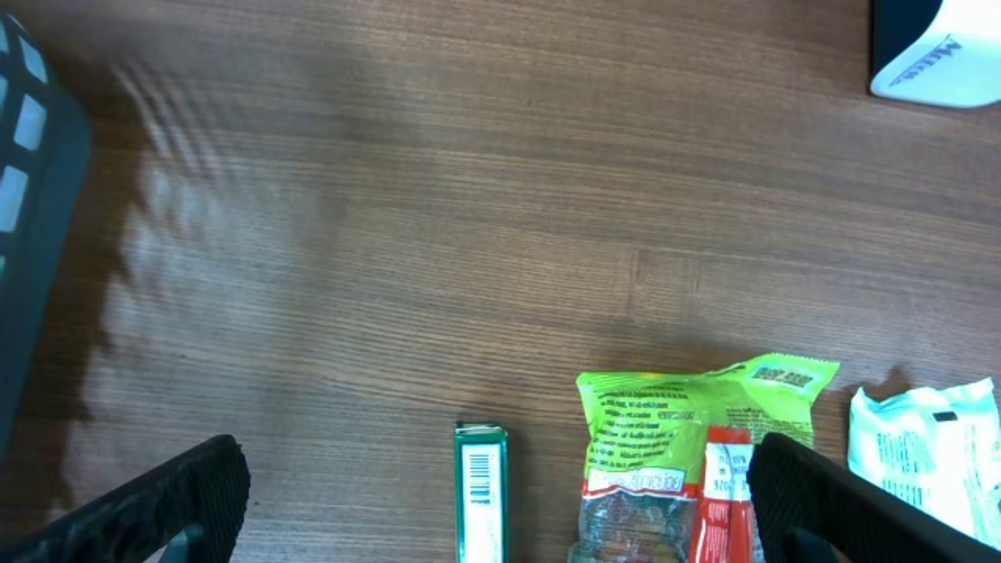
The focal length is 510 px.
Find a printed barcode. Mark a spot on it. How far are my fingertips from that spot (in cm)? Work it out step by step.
Where the fingertips would meet: at (496, 462), depth ≈ 9.5 cm
Printed barcode: at (477, 476), depth ≈ 23.0 cm
Ahead = object depth − fingertip depth = 23.0 − 9.5 = 13.5 cm
Right of the fingertips ≈ -1.0 cm
Down from the fingertips ≈ 5.4 cm
Total distance = √(ahead² + right² + down²) = √(13.5² + (-1.0)² + 5.4²) = 14.6 cm
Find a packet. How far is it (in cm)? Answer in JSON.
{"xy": [651, 412], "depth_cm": 24.0}
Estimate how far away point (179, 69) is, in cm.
27.4
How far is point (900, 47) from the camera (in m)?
0.29
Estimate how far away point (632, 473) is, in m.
0.24
